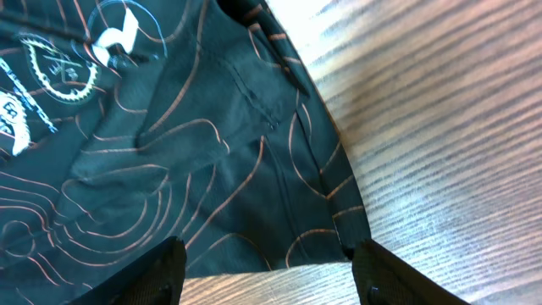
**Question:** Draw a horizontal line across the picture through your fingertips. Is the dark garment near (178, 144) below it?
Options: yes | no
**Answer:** no

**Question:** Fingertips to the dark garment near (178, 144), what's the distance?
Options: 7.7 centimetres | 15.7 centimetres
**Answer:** 7.7 centimetres

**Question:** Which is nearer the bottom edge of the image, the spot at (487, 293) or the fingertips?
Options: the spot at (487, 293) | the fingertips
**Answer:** the spot at (487, 293)

